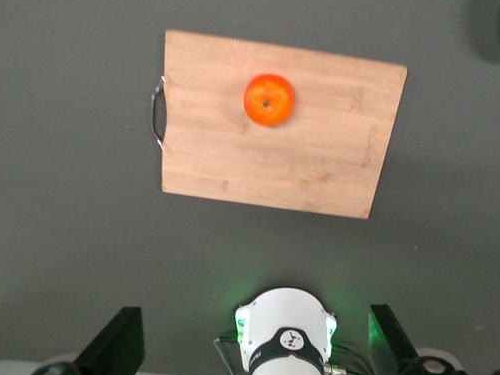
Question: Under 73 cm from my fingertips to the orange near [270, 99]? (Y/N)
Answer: Y

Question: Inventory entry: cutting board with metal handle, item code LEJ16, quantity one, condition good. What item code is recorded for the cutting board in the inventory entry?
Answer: Item code LEJ16

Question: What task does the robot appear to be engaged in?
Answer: The robot appears to be positioned to pick up or move the round orange item resting on the board.

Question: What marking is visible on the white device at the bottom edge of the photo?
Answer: The device bears a light round emblem with a dark symbol inside it, set on a dark band.

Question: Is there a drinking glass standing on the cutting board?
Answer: No, there is no drinking glass on the cutting board.

